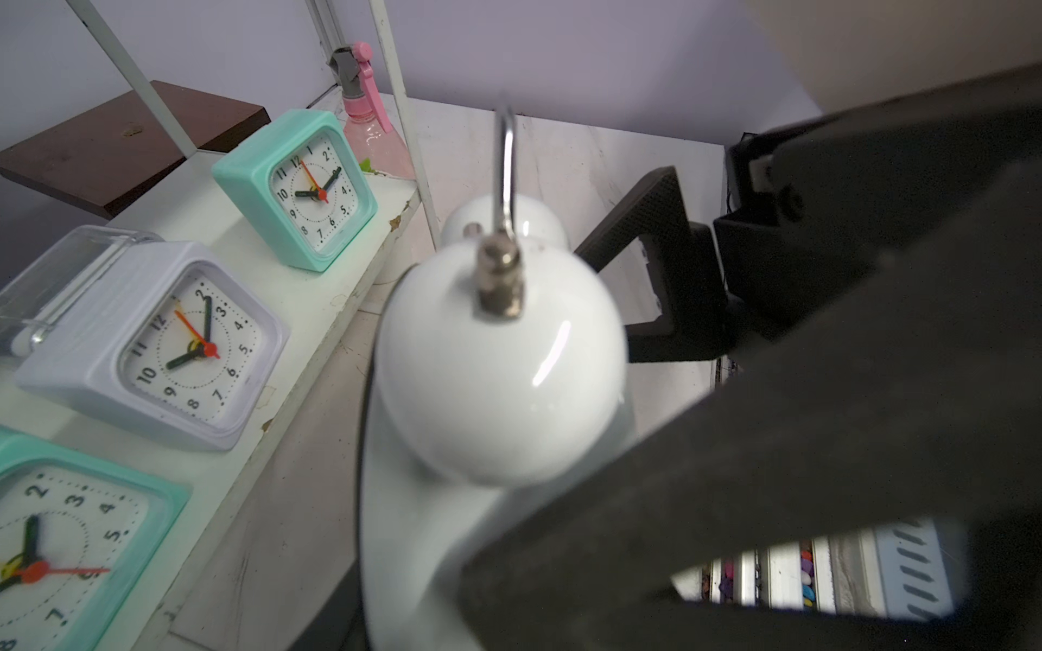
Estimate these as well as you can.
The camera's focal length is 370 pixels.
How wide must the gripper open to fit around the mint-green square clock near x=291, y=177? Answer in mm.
Just about 65 millimetres.
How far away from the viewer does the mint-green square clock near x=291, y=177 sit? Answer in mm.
Estimated at 183 millimetres.
